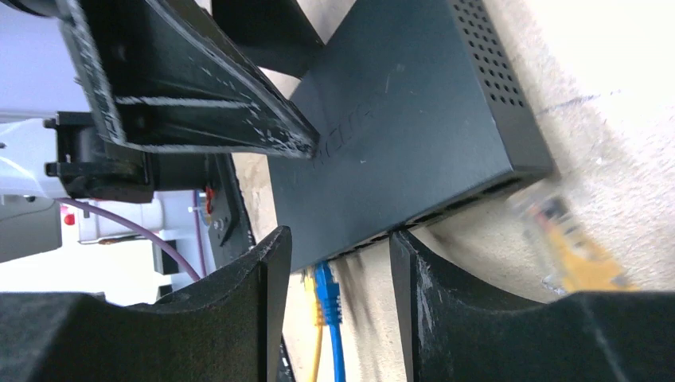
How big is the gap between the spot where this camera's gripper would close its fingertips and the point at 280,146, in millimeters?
55

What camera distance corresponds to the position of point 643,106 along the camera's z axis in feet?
0.301

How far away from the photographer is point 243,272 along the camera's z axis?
0.301 ft

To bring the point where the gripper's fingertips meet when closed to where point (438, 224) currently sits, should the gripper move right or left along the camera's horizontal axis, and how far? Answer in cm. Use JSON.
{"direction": "right", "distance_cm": 4.3}

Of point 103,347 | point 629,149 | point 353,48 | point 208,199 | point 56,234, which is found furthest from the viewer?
point 56,234

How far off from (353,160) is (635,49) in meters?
0.099

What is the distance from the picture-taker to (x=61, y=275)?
2.034 meters

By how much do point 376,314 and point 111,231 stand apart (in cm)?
72.6

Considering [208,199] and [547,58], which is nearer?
[547,58]

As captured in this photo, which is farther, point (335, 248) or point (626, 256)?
point (335, 248)

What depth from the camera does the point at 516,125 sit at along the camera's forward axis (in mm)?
103

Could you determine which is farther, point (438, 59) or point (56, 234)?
point (56, 234)

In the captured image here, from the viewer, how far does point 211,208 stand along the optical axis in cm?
42.0

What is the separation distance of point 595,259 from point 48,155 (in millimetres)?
400

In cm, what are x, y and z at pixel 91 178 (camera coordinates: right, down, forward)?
(-24.0, -1.6, 32.5)

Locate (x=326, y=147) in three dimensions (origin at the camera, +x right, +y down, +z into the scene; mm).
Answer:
(-8, -24, 170)

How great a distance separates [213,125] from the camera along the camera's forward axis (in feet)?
0.490

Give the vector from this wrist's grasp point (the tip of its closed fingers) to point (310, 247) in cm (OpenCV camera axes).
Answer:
(-1.6, 0.2, 3.7)

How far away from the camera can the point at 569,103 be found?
0.106 meters

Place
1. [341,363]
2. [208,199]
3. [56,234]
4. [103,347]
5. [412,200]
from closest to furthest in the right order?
[103,347] → [412,200] → [341,363] → [208,199] → [56,234]

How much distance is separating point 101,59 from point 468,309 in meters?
0.134

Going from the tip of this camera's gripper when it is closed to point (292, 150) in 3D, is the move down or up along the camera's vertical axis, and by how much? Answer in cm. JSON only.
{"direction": "up", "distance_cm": 4.7}

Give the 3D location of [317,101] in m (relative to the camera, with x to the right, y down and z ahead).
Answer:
(-0.013, -0.048, 0.177)

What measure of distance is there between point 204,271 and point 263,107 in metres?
0.404

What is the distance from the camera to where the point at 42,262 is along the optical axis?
2005mm

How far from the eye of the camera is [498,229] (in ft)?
0.422

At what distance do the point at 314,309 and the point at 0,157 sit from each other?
1.000 ft
